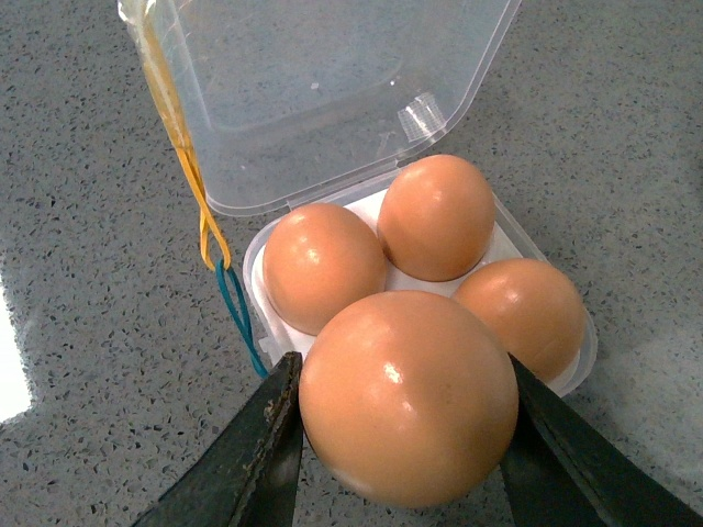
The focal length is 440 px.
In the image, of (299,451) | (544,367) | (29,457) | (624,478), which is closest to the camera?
(624,478)

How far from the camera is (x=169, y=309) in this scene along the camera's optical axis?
0.589 ft

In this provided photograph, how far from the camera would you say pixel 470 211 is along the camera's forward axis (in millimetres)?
146

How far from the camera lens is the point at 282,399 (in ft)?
0.26

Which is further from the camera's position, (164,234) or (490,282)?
(164,234)

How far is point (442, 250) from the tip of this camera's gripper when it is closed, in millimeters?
60

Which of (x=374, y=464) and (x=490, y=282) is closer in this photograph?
(x=374, y=464)

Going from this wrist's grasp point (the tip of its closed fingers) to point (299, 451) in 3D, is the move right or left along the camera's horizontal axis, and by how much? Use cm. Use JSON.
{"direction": "left", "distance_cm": 1.9}

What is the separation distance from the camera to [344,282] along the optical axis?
0.436ft

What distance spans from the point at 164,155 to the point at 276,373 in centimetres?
16.9

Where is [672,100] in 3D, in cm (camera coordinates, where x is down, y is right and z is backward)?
(-10.2, 19.4, -26.2)

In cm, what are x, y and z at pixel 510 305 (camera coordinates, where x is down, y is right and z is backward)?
(1.1, 4.6, -12.8)

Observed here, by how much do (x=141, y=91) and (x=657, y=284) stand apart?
27.8cm

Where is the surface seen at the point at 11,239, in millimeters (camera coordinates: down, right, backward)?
(-13, -149, -190)

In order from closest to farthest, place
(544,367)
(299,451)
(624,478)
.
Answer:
(624,478) < (299,451) < (544,367)

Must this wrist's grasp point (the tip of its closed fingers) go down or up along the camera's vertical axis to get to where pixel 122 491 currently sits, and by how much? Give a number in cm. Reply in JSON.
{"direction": "down", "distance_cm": 5.4}

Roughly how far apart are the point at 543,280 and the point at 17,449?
18.7cm

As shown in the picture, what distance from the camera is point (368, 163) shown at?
173 mm

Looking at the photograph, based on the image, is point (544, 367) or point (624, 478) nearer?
point (624, 478)

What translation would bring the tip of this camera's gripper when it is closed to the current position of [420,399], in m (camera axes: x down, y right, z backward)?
(-0.001, 0.003, 0.029)

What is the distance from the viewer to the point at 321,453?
0.258ft

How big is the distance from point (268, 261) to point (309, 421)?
0.07 meters

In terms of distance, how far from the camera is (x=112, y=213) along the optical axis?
19.9 cm

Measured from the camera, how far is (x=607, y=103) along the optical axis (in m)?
0.26

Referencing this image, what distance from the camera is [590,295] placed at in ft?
0.65

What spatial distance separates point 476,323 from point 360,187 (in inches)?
3.85

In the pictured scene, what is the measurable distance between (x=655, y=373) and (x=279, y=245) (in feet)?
0.54
